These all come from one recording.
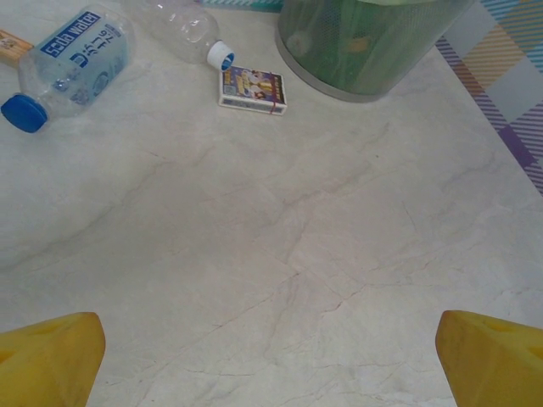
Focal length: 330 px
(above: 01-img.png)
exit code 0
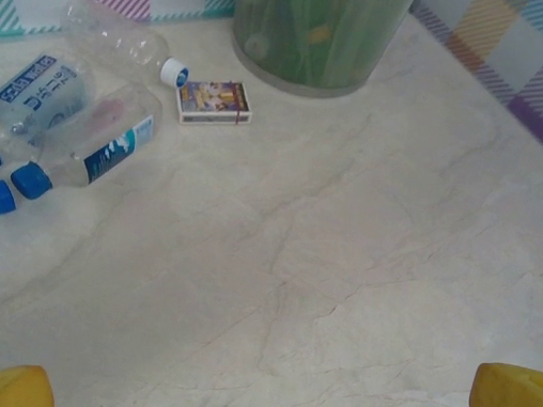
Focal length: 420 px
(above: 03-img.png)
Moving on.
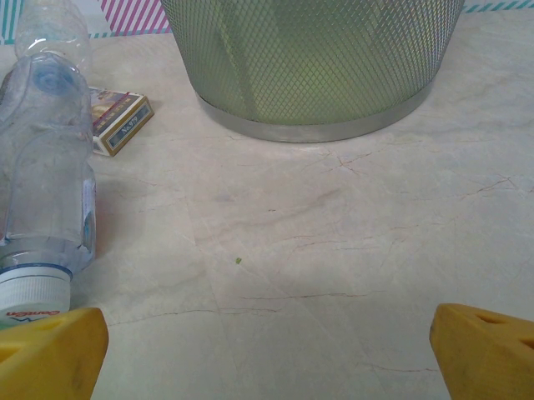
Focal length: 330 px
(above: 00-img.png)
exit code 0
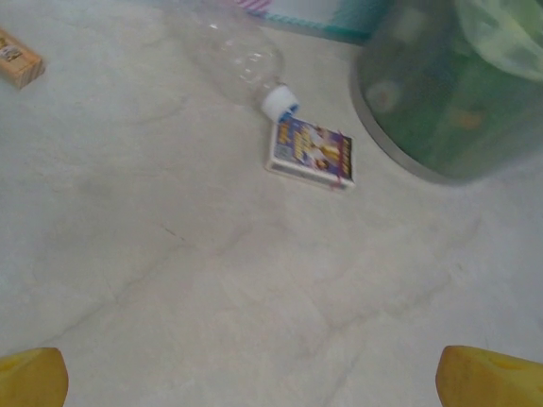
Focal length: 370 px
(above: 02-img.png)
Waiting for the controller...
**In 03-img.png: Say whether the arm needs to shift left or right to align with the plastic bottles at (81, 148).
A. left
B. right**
A.

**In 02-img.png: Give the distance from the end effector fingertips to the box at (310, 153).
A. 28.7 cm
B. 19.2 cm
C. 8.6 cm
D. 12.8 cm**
A.

